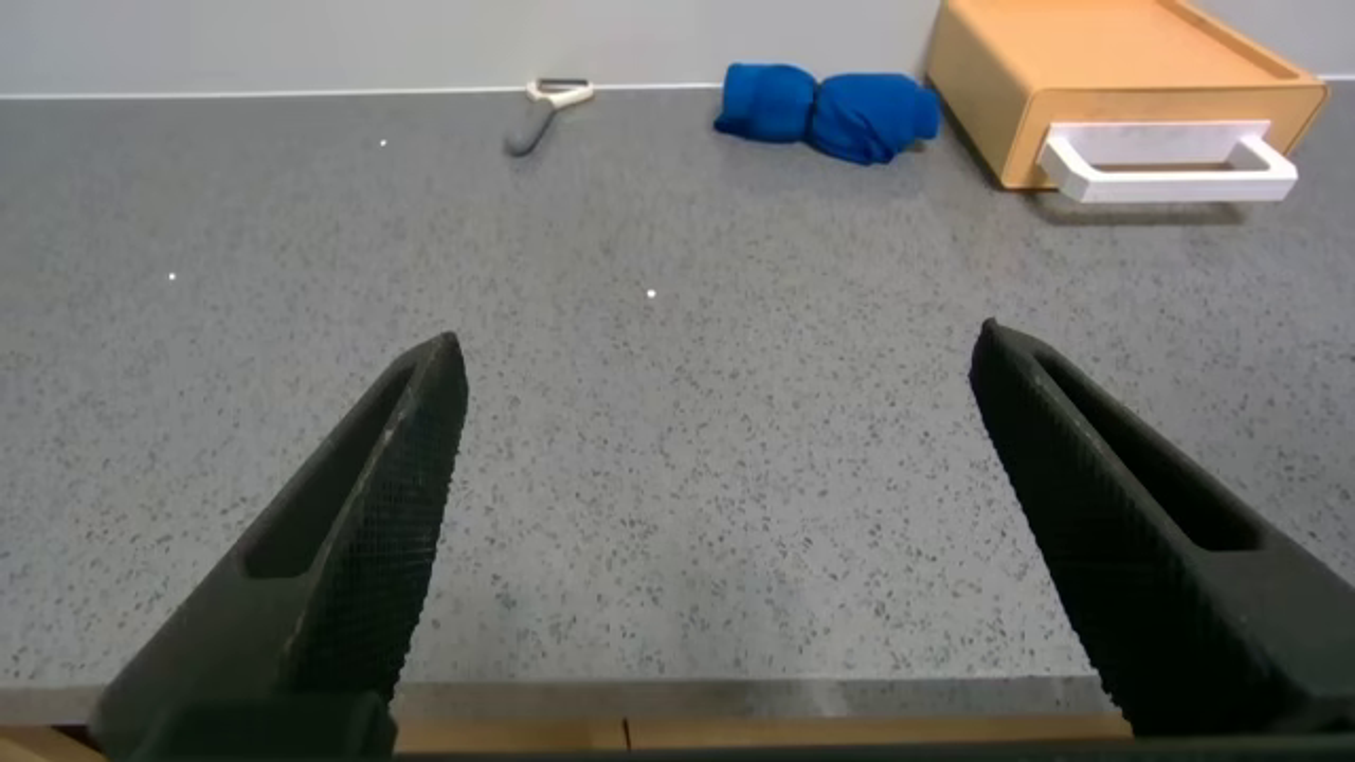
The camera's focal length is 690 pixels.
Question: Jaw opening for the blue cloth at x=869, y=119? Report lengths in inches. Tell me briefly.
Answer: A gripper closing on the blue cloth at x=869, y=119 needs an opening of about 2.2 inches.

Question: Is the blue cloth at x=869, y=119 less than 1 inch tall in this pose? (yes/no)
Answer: No

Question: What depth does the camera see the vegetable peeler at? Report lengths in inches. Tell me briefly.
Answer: Looking through the camera, the vegetable peeler is about 24.3 inches away.

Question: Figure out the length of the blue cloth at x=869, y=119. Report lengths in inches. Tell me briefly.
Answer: The real-world length of the blue cloth at x=869, y=119 comes to approximately 6.7 inches.

